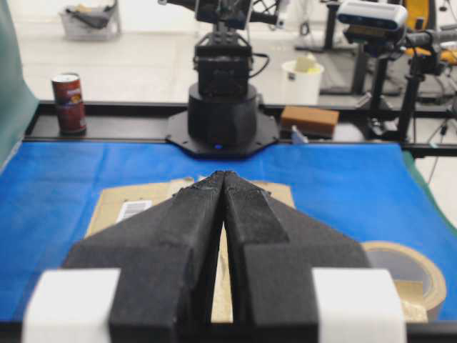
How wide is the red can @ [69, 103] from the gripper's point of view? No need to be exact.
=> 5 centimetres
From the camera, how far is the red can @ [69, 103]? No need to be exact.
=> 82 centimetres
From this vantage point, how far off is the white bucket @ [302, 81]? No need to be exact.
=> 253 centimetres
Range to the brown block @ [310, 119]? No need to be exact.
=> 84 centimetres
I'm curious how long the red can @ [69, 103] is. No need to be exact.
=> 11 centimetres
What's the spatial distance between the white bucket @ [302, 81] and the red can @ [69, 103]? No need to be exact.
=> 189 centimetres
